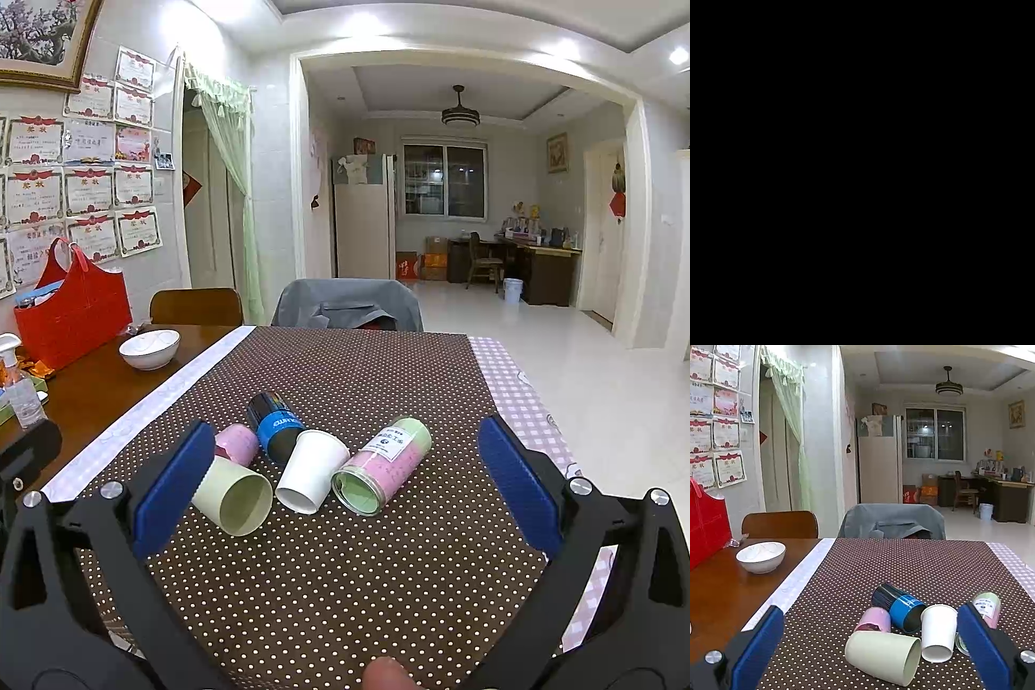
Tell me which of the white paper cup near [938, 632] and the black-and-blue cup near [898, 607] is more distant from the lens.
the black-and-blue cup
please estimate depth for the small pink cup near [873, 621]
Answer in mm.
380 mm
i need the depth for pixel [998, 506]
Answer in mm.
3655 mm
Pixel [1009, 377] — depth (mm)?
3077 mm
